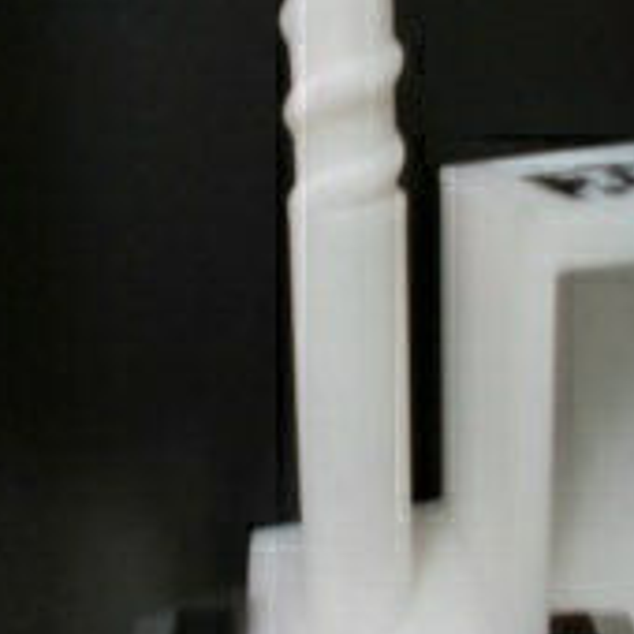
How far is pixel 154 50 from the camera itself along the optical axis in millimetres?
83

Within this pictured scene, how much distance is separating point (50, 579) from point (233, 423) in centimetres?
3.1

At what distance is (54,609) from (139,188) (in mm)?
39

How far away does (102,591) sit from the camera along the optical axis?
0.09 metres

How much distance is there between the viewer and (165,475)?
0.09 metres

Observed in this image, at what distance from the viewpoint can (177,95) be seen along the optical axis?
0.276ft

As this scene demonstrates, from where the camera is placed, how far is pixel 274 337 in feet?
0.30

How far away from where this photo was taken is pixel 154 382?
0.292 feet

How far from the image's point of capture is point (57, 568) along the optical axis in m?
0.09

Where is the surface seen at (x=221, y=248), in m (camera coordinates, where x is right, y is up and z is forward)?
(-0.014, 0.006, 0.087)

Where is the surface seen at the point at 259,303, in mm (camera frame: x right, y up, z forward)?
(-9, 1, 89)

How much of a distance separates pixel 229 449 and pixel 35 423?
1.10 inches

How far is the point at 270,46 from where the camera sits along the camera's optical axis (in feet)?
0.28

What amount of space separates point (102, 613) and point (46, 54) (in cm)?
4.7

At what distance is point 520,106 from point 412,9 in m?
0.02

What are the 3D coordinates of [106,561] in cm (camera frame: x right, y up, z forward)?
(-3.2, -2.1, 9.2)

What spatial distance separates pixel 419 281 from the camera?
7.8 cm
